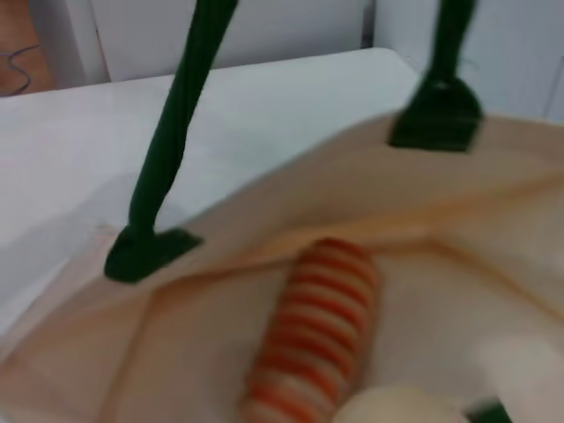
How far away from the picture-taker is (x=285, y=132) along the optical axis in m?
0.606

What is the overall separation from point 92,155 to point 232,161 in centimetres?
15.0

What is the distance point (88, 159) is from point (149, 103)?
0.410ft

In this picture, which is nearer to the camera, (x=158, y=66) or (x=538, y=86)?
(x=538, y=86)

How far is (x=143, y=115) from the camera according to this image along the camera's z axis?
63.3cm

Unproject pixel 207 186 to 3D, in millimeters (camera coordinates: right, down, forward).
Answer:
(-80, -26, 532)

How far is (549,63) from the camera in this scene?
1.557 feet

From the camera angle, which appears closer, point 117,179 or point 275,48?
point 117,179

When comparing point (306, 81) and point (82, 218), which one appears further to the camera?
point (306, 81)

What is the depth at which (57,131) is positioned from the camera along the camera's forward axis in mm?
609

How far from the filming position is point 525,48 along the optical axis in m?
0.500

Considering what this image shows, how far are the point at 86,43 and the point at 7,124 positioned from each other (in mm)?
139

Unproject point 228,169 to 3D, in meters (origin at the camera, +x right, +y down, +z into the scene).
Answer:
(-0.062, -0.045, 0.553)

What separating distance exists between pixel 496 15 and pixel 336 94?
20.8 centimetres

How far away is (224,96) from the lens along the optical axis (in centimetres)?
67.1

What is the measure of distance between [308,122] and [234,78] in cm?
14.4

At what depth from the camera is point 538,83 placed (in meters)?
0.491

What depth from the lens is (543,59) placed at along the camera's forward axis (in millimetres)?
482

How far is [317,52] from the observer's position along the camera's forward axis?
776 mm

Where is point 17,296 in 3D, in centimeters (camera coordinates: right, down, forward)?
(-21.1, 6.5, 42.0)

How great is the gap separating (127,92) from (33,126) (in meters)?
0.118
